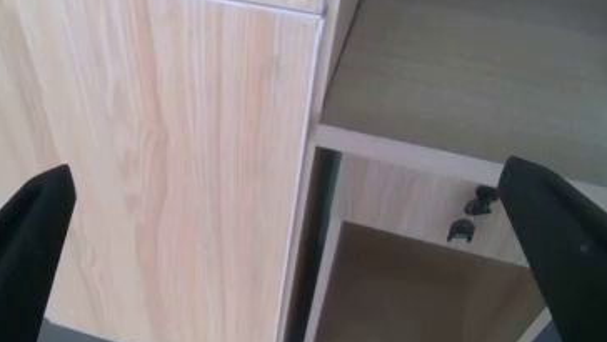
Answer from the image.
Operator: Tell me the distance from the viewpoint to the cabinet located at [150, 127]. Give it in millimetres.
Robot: 601 mm.
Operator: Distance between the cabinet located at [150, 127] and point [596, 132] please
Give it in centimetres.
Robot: 45.2 cm.
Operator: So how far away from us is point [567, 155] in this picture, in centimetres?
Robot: 54.5 cm.
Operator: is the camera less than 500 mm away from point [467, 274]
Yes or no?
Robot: No.
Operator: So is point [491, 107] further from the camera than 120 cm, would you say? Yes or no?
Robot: No.
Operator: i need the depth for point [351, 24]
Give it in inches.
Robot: 25.2 in.
